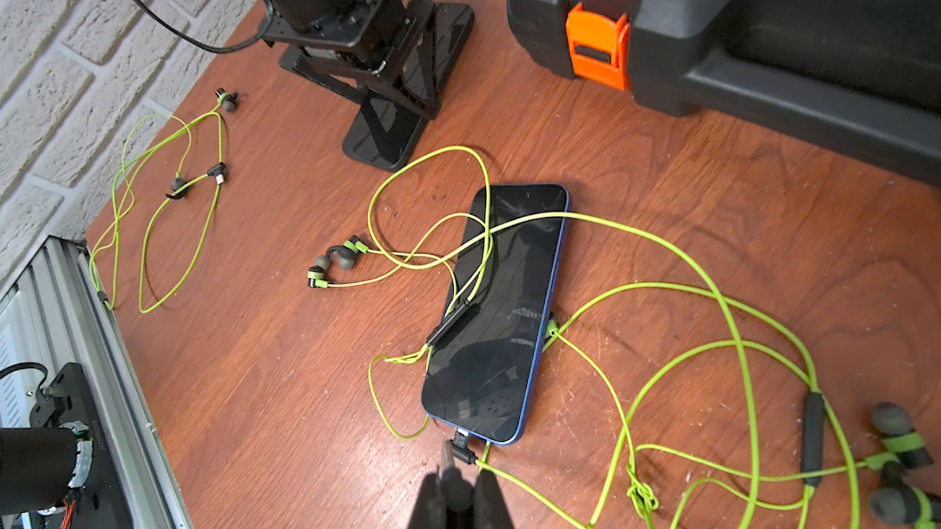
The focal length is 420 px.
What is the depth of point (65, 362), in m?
0.427
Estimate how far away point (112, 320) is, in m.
0.433
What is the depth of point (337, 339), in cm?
30.5
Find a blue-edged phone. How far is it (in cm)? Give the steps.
Position in the image: (499, 320)
Edges: (465, 433), (522, 184)
Size in the image = sqrt((522 - 465)^2 + (433 - 184)^2) = 255 px
Physical size: about 14.4 cm
Distance from the camera = focal length * physical size / size in the image = 420 * 14.4 / 255 = 23.7 cm
